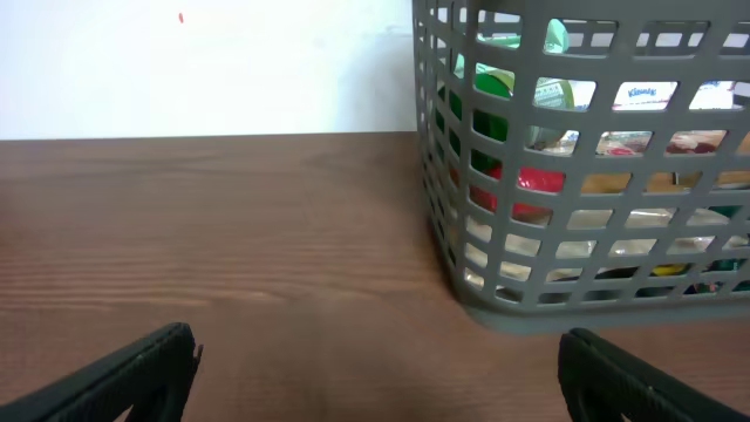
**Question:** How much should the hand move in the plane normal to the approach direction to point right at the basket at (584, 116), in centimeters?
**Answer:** 9.1 cm to the right and 3.7 cm up

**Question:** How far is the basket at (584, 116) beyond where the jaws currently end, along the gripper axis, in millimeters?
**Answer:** roughly 97 mm

